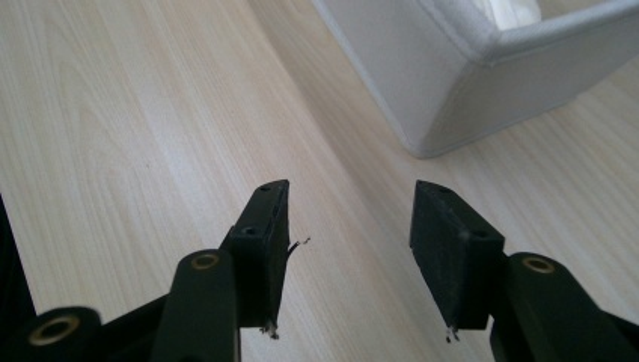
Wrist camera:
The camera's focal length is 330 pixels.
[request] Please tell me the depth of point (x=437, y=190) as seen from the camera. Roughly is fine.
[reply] roughly 9 cm
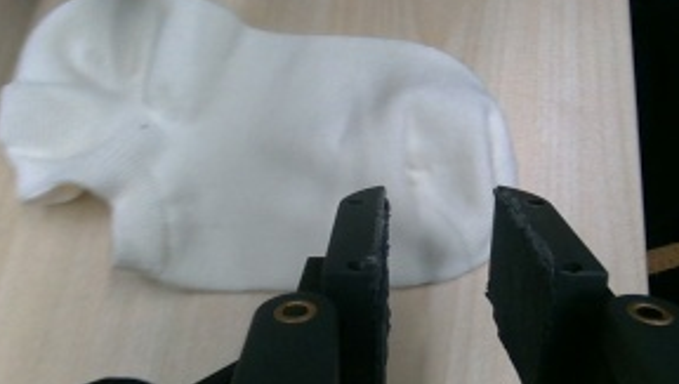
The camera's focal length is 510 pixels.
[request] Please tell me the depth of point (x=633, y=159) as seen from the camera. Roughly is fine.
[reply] roughly 16 cm
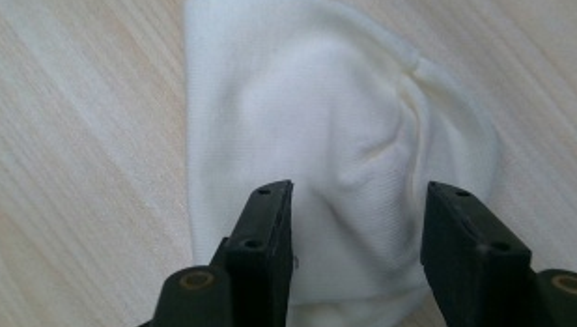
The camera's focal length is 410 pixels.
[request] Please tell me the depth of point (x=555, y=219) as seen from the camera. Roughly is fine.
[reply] roughly 11 cm
